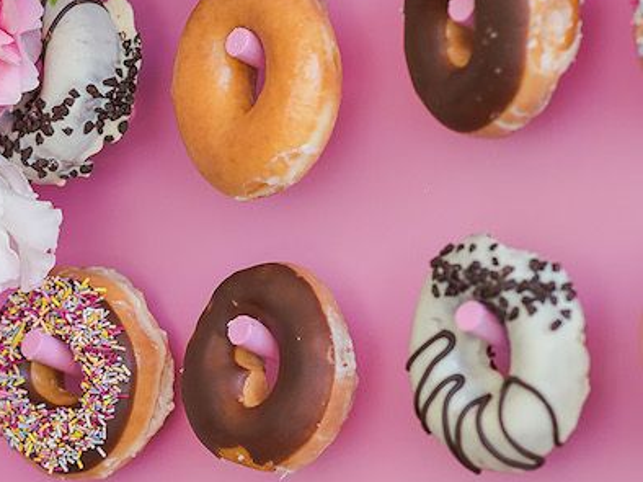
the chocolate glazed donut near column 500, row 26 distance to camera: 1.074 metres
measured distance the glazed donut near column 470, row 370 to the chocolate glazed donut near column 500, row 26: 0.131 metres
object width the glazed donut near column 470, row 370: 0.088 metres
